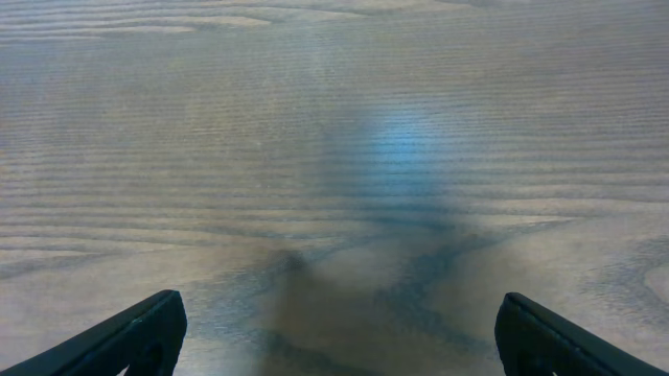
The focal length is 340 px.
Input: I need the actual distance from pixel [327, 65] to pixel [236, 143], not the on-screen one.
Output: approx. 8.6 centimeters
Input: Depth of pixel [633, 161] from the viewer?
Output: approx. 19.4 centimeters
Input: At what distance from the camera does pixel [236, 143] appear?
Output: approx. 21.5 centimeters
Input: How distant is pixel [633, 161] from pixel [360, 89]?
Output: approx. 16.8 centimeters
